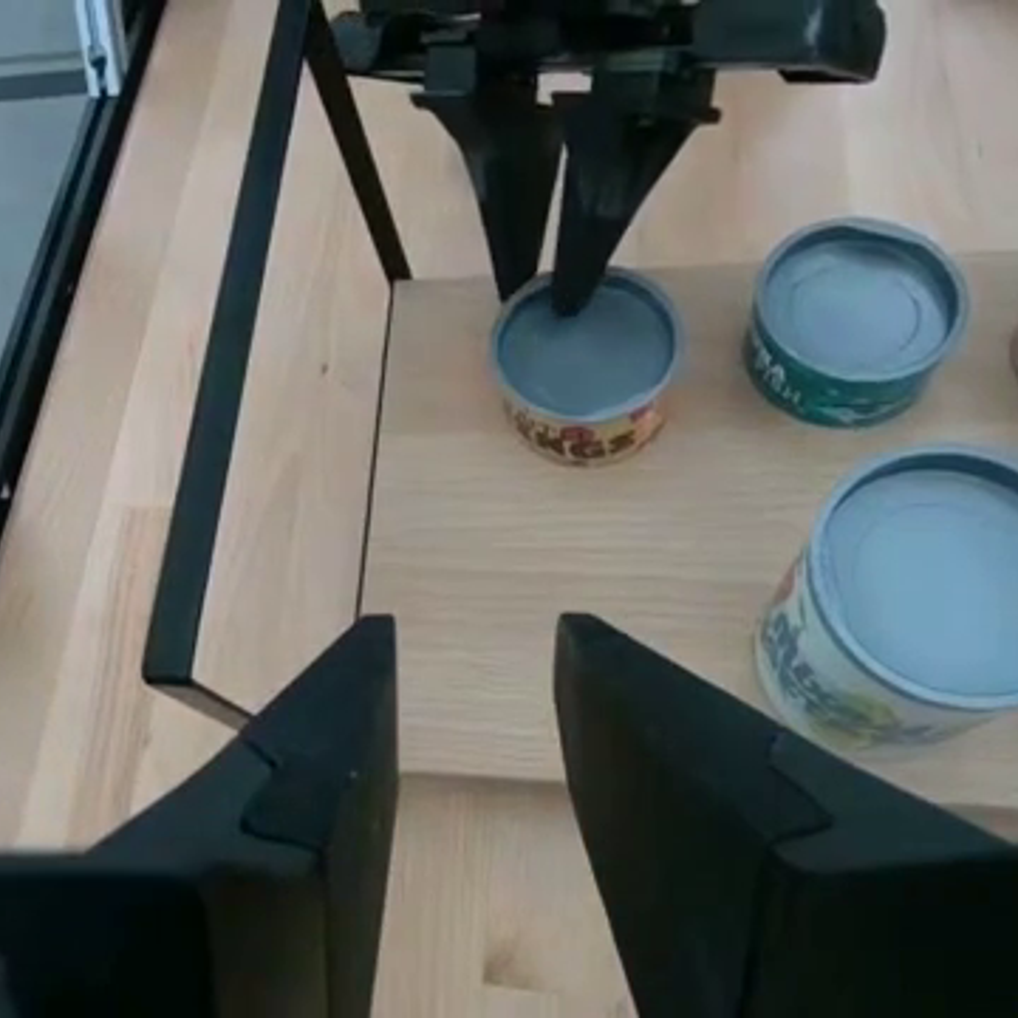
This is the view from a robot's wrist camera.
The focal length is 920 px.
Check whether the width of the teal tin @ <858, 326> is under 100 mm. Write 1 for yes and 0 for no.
1
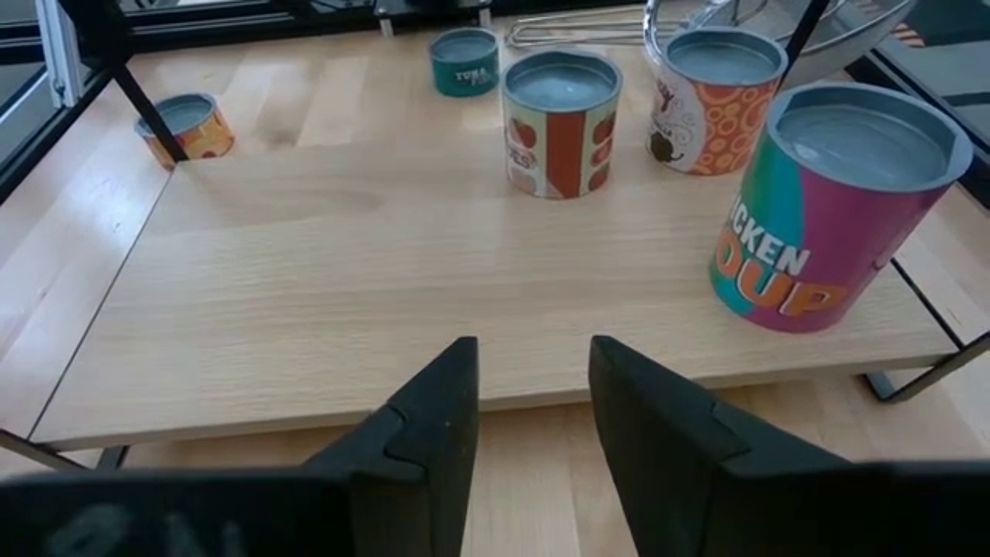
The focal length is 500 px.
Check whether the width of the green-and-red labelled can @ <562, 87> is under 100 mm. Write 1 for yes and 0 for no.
1
